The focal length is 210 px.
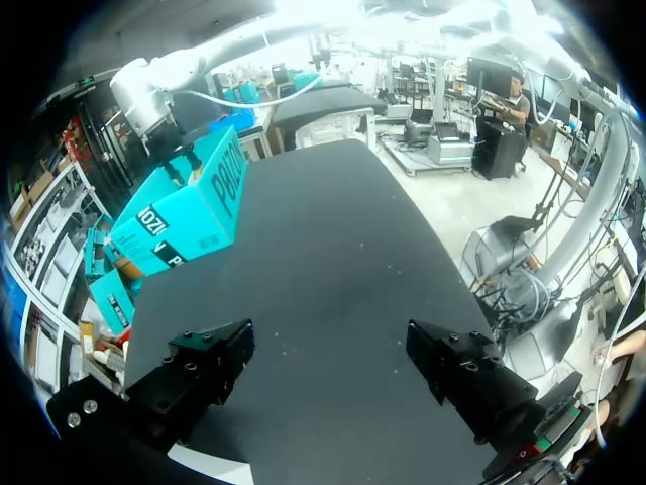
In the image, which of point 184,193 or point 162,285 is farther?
point 162,285

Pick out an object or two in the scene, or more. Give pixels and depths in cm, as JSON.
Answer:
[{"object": "shoebox", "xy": [182, 218], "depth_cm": 32.7}]

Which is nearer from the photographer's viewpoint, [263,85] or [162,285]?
[162,285]

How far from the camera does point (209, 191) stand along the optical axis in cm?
34.0

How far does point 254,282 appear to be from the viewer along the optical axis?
34.2 centimetres

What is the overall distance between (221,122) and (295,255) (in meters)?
1.323

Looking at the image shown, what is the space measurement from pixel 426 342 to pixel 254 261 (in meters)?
0.342

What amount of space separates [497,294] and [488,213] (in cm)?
87.4

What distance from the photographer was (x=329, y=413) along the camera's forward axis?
201mm

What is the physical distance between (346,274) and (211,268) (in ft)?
0.871

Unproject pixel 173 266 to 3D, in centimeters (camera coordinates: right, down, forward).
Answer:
(-36.3, 3.9, 39.8)

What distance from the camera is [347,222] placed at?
400 millimetres

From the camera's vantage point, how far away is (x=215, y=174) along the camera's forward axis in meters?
0.378

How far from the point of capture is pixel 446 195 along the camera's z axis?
151.8 centimetres

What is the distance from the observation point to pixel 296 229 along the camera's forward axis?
408 millimetres

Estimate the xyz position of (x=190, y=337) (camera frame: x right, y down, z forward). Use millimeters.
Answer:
(-58, 37, 70)

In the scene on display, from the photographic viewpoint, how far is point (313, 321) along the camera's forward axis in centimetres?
28.5

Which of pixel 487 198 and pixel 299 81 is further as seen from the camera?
pixel 299 81
